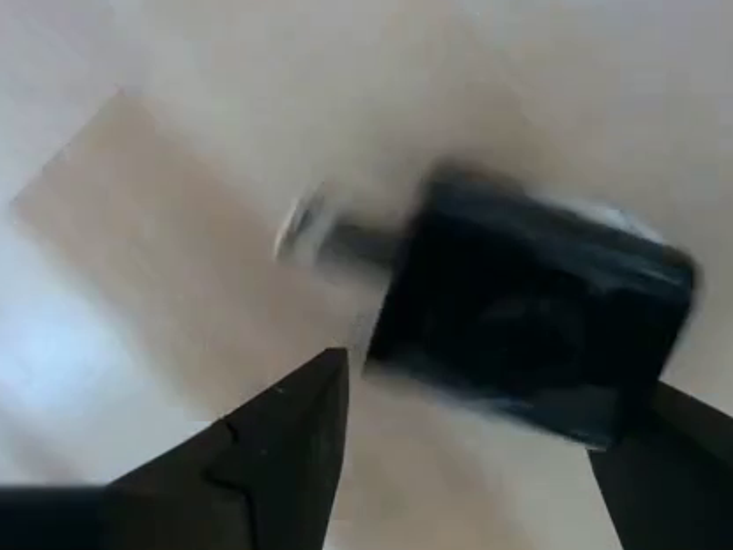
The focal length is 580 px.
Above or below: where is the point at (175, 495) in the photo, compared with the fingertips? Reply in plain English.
The point at (175, 495) appears below the fingertips in the photo.

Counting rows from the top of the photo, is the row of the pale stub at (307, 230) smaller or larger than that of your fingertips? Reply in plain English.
The row number is smaller for the pale stub at (307, 230).

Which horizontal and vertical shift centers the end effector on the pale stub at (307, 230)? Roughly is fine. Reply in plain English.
About 30 mm to the left and 26 mm up.

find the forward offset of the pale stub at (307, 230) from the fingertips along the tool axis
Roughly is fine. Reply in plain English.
Estimated 9 mm.

